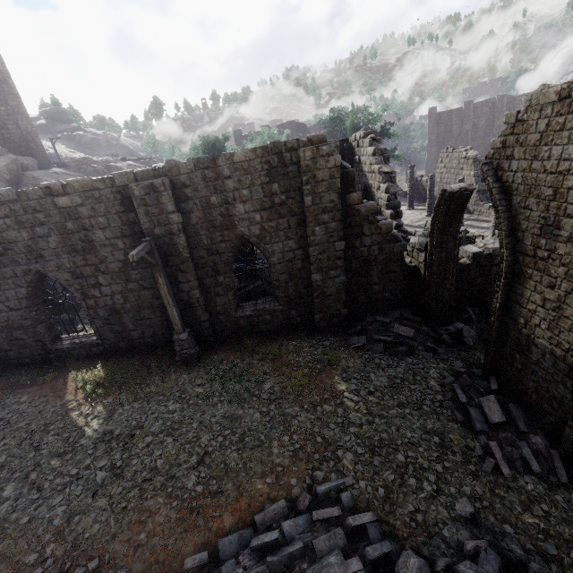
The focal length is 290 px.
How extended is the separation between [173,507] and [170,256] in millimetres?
7279

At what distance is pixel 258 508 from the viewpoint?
6.25 meters

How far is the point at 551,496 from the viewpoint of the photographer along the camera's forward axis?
605 cm

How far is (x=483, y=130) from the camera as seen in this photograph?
150ft

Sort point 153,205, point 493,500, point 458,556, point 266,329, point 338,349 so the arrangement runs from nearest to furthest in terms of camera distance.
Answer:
point 458,556
point 493,500
point 153,205
point 338,349
point 266,329

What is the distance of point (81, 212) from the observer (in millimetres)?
9648

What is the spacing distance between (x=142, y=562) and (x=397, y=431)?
6.19 meters

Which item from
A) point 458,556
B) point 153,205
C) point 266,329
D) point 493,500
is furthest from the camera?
point 266,329

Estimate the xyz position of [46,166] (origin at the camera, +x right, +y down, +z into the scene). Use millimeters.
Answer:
(-30049, -15052, 35812)

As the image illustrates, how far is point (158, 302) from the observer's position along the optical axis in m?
11.2

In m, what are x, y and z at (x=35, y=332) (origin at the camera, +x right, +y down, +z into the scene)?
(-9.87, 1.81, 11.26)

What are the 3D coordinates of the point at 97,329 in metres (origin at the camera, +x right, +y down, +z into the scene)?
(-7.51, 1.72, 11.37)

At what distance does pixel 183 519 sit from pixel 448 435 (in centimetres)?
659

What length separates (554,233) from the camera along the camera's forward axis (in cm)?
589

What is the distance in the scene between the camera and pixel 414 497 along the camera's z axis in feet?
20.5

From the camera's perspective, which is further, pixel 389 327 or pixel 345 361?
pixel 389 327

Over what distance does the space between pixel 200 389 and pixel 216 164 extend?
743 centimetres

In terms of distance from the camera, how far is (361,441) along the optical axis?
7.38 meters

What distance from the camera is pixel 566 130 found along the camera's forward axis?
17.5ft

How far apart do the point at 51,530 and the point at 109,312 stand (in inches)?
271

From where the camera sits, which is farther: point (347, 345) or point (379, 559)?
point (347, 345)

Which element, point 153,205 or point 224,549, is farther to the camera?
point 153,205

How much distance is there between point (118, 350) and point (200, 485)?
24.4 feet
